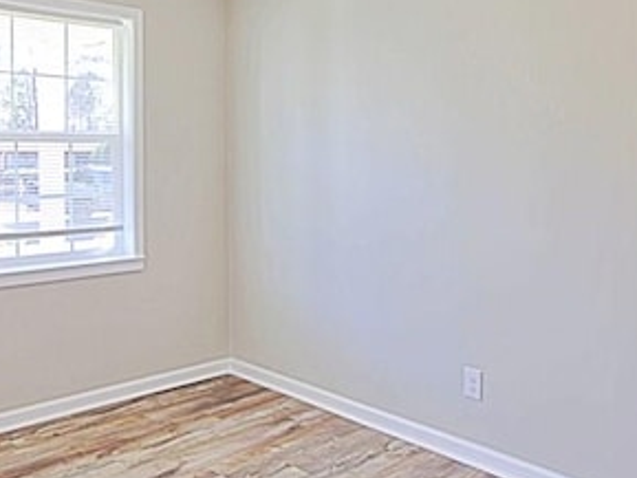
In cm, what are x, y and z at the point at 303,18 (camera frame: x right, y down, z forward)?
(-8, -116, 371)

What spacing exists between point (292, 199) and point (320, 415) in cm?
111

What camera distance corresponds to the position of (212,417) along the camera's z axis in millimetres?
3654

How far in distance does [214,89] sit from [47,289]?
148cm

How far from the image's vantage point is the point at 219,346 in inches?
171

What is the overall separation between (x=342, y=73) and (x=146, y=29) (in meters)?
1.14

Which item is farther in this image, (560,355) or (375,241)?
(375,241)

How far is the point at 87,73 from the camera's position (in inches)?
146

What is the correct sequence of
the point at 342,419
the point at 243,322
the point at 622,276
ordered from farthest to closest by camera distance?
the point at 243,322 > the point at 342,419 > the point at 622,276

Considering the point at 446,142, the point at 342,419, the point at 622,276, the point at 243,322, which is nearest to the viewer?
the point at 622,276

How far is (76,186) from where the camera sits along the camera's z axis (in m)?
3.72

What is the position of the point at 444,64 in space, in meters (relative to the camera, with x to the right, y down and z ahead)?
(0.53, -0.75, 3.08)

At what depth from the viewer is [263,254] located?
162 inches

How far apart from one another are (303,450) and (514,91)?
1776 mm

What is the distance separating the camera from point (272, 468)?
10.2ft

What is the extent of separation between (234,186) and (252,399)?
122cm

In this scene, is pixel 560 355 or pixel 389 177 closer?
pixel 560 355

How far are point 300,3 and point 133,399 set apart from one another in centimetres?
227

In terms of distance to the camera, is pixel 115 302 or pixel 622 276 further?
pixel 115 302

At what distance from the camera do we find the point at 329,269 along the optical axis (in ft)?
12.2

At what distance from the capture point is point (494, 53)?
9.49 ft

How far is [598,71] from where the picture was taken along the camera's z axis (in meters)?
2.59

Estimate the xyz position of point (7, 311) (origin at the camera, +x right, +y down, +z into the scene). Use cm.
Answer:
(-149, 34, 343)
